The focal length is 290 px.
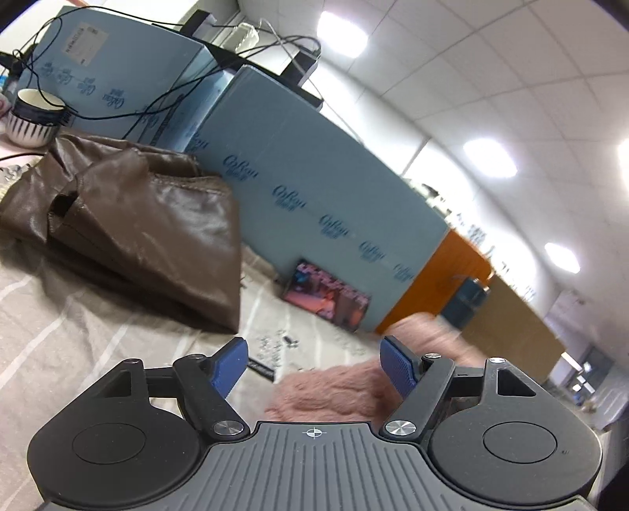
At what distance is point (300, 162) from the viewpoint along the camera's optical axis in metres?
0.410

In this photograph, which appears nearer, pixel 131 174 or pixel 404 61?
pixel 131 174

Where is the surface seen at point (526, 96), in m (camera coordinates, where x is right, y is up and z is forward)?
(1.724, 1.438, 1.637)

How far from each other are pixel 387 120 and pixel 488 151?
1.496 metres

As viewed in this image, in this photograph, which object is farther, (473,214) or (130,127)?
(473,214)

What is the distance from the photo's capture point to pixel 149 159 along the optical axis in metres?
0.287

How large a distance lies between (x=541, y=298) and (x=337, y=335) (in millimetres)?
6094

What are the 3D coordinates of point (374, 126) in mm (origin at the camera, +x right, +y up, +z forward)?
(805, 2034, 3758)

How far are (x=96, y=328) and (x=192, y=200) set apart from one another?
0.187m

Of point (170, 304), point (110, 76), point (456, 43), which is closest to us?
point (170, 304)

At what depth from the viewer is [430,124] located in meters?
3.476

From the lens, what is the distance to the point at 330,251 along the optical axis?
479 mm

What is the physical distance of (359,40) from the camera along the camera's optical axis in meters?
2.442

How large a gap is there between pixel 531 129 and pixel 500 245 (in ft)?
8.863

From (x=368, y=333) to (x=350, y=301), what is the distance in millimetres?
105

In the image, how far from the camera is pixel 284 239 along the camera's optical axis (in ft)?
1.477

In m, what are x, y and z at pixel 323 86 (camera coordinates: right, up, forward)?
(0.093, 2.545, 3.494)

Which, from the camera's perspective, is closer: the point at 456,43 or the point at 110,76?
the point at 110,76

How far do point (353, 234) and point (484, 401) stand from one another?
425mm

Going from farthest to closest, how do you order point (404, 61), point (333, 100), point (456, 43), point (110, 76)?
1. point (333, 100)
2. point (404, 61)
3. point (456, 43)
4. point (110, 76)

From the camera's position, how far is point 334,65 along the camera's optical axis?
3.409m

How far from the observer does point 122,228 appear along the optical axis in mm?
183

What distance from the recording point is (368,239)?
19.26 inches
